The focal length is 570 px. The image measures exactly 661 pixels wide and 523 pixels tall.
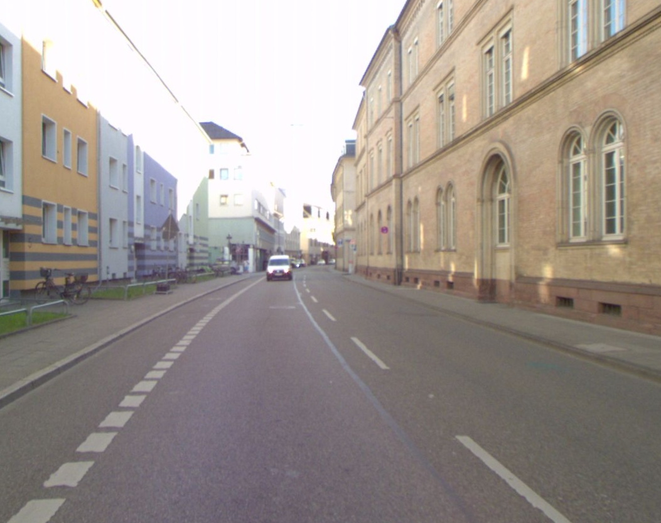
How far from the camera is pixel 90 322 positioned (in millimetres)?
13168

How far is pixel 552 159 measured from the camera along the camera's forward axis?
1551 centimetres

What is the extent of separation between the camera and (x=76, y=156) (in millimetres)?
20049

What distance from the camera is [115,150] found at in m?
24.8

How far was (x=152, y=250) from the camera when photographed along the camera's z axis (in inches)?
1232

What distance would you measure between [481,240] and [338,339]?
1038cm

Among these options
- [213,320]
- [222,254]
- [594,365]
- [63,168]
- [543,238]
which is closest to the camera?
[594,365]

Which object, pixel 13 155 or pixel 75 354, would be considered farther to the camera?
pixel 13 155

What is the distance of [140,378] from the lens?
7712 mm

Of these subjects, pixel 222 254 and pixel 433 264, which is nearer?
pixel 433 264

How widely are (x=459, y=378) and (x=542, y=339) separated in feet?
14.9

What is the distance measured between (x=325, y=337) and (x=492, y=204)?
10.8 metres

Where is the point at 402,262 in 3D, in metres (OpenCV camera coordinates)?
(3.54, 0.06, 32.01)

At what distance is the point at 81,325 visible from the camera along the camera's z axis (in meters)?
12.5

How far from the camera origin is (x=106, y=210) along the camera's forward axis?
77.4ft

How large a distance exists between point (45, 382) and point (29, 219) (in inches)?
423

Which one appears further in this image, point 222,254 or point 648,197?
point 222,254

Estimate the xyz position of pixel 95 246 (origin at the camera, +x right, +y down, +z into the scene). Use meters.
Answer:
(-9.81, -0.65, 22.35)

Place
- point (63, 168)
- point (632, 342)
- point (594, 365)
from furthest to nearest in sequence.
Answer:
1. point (63, 168)
2. point (632, 342)
3. point (594, 365)

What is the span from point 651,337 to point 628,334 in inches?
30.1

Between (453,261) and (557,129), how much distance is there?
29.4 feet

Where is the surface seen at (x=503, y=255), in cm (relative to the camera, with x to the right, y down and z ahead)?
(539, -19, 1979)

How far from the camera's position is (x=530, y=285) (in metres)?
16.5
